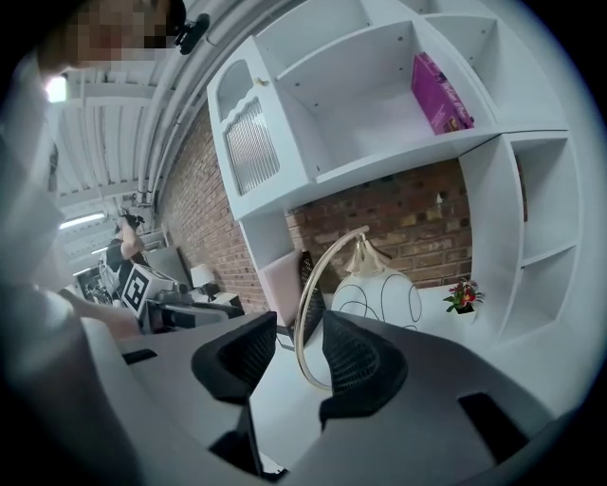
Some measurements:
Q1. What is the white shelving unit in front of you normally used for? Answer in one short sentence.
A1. It is used for storing and displaying things.

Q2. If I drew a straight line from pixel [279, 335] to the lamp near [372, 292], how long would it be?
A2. 0.452 meters

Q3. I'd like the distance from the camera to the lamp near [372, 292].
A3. 0.157 meters

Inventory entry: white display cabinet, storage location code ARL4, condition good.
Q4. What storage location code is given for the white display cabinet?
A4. ARL4

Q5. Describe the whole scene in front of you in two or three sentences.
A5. A white shelving unit with a small cabinet door stands against a brick wall, with a purple box on an upper shelf and a small potted plant with red flowers lower down. Between the black gripper fingers there is a curved, light-coloured stand with a pale hanging shade. On the left, further back, a person is near some furniture under a white ceiling with exposed pipes.

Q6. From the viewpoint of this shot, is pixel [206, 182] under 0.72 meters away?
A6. No

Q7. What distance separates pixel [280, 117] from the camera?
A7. 0.271 meters

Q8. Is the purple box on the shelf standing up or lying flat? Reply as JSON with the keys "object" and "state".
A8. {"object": "purple box", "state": "standing up"}

